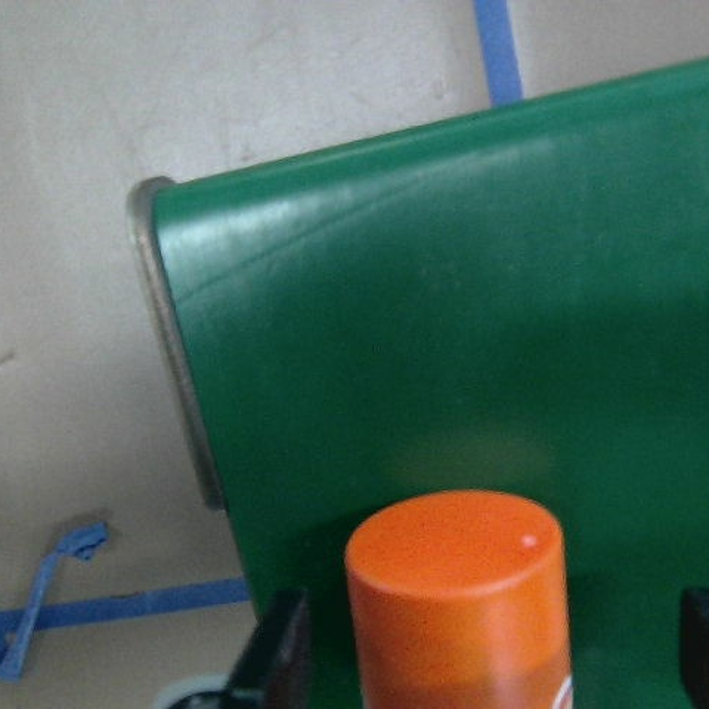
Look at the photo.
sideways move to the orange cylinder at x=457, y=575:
left 1.0 cm
